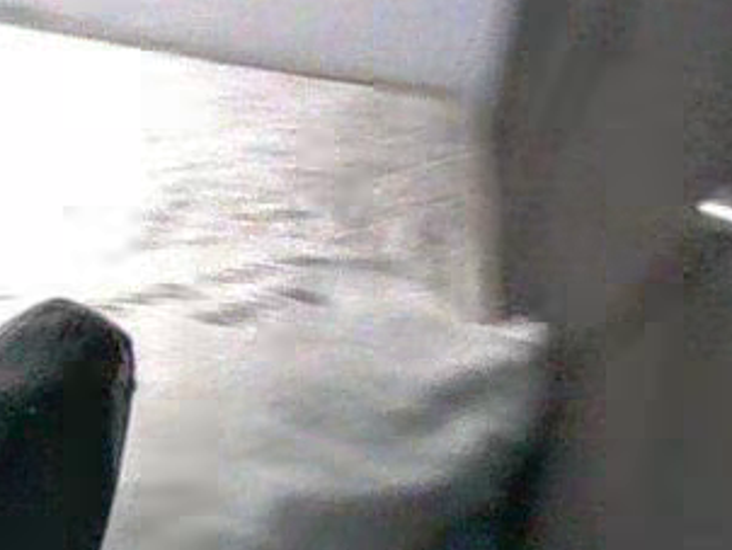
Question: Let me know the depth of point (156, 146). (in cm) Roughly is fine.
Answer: 105 centimeters.

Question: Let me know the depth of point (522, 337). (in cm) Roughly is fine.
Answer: 55 centimeters.

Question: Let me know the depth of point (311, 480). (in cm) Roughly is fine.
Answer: 43 centimeters.

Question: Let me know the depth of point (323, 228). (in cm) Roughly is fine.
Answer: 92 centimeters.

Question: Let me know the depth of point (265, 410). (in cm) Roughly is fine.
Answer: 44 centimeters.

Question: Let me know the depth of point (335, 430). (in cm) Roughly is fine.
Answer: 46 centimeters.

